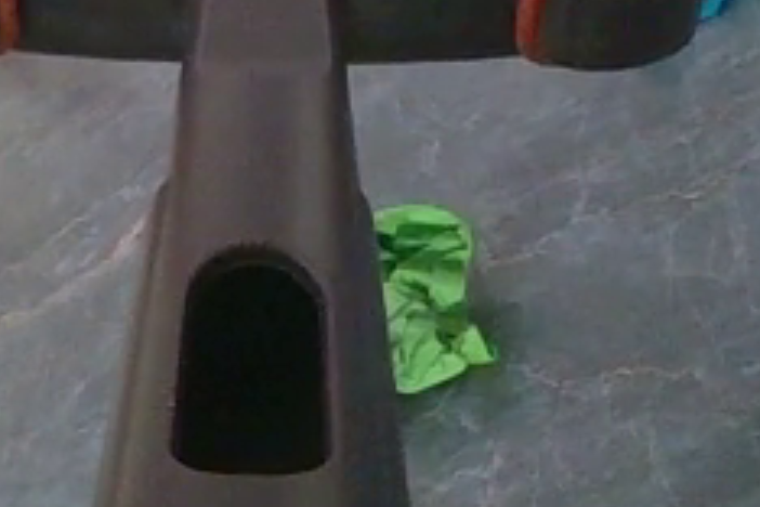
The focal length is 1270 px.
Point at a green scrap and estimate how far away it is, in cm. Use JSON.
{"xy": [423, 245], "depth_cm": 31.2}
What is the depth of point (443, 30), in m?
0.172
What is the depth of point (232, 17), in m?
0.155
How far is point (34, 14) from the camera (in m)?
0.173
